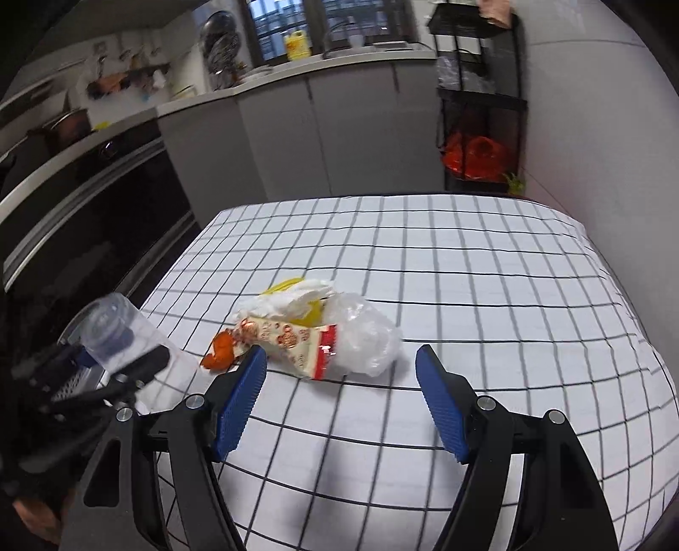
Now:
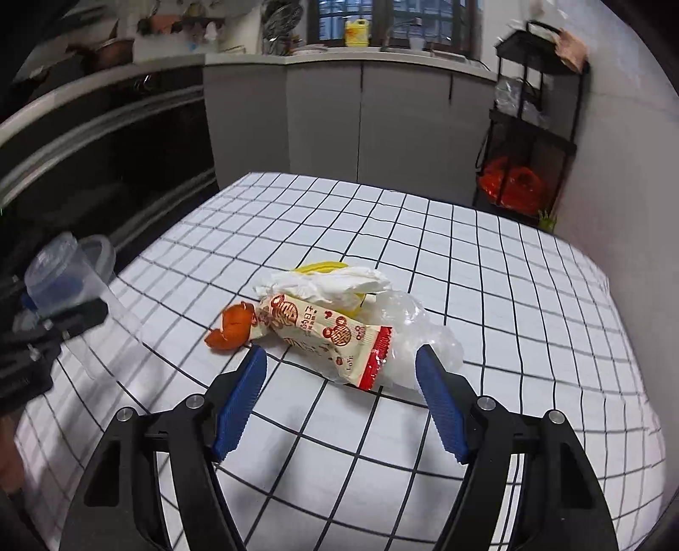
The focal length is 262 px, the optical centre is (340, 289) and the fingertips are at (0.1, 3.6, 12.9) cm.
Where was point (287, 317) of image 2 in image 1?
[251, 333]
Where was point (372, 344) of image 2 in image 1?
[319, 342]
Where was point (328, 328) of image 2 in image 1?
[280, 336]
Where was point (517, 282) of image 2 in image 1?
[475, 254]
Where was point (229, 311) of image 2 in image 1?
[217, 338]
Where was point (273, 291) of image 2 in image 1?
[241, 315]
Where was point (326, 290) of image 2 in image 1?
[277, 306]
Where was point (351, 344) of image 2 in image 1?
[299, 345]
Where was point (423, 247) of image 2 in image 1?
[378, 244]
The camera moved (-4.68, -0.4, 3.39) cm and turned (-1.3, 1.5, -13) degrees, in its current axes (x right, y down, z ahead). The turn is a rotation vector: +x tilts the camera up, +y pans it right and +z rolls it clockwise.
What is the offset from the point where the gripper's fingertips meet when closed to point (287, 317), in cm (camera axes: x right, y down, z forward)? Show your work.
Same point in image 1: (251, 333)
Lens distortion: too large to triangulate
Depth ≈ 15.9 cm
Right of the camera = (x - centre x) * depth / focal length = (287 - 340) * 15.9 / 262 = -3.2 cm
Down from the camera = (y - centre y) * depth / focal length = (317 - 289) * 15.9 / 262 = 1.7 cm
Offset = (right, down, depth) - fingertips = (-3.2, 1.7, 15.9) - (0.1, 3.6, 12.9) = (-3.3, -1.9, 3.0) cm
Between the fingers? no
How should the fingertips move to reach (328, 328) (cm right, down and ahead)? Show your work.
Same point in image 1: (280, 336)
Lens distortion: small
With the camera's turn undone = (280, 336) rotated by (1.3, -1.5, 13) degrees = (265, 315)
Parallax in x = 265 - 328 = -63 px
Pixels from centre = 265 - 340 = -75 px
Depth = (focal length * move right - pixels from centre * move ahead) / parallax = (262 * (-4.68) - (-75) * 3.39) / (-63) = (-1226.16 - (-254.25)) / (-63) = -971.91 / (-63) = 15.4 cm
Right of the camera = (x - centre x) * depth / focal length = (328 - 340) * 15.4 / 262 = -0.7 cm
Down from the camera = (y - centre y) * depth / focal length = (328 - 289) * 15.4 / 262 = 2.3 cm
Offset = (right, down, depth) - fingertips = (-0.7, 2.3, 15.4) - (0.1, 3.6, 12.9) = (-0.8, -1.3, 2.5) cm
Between the fingers? no
